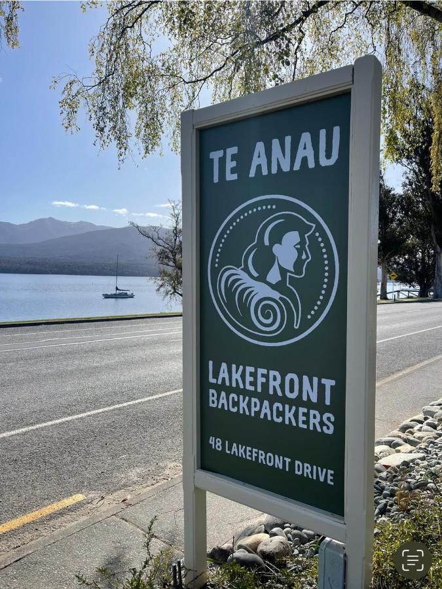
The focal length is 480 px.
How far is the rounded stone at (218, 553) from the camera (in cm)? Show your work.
Edge pixels: (207, 557), (233, 550)
Physical size ≈ 15.6 cm
Size in pixels = sqrt((233 - 207)^2 + (557 - 550)^2) = 27 px
Depth = focal length * physical size / size in pixels = 480 * 15.6 / 27 = 277.3 cm
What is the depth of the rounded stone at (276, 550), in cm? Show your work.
Edge pixels: (256, 550), (291, 550)
Physical size ≈ 19.7 cm
Size in pixels = 291 - 256 = 35 px
Depth = focal length * physical size / size in pixels = 480 * 19.7 / 35 = 270.2 cm
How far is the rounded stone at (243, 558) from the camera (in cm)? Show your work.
Edge pixels: (228, 557), (264, 565)
Physical size ≈ 20.5 cm
Size in pixels = sqrt((264 - 228)^2 + (565 - 557)^2) = 37 px
Depth = focal length * physical size / size in pixels = 480 * 20.5 / 37 = 265.9 cm
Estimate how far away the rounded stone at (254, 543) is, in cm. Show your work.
Edge pixels: (236, 544), (269, 537)
Physical size ≈ 20.1 cm
Size in pixels = sqrt((269 - 236)^2 + (544 - 537)^2) = 34 px
Depth = focal length * physical size / size in pixels = 480 * 20.1 / 34 = 283.8 cm
